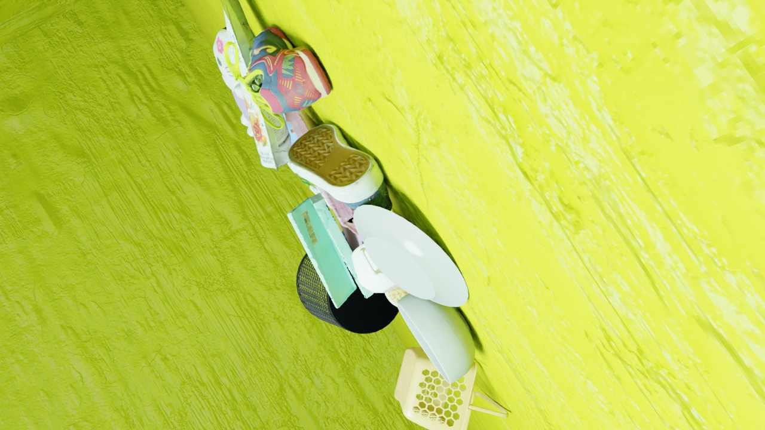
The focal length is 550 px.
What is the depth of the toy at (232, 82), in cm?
107.4
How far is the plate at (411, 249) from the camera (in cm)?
66.1
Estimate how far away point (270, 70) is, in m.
0.67
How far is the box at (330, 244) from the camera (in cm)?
91.4
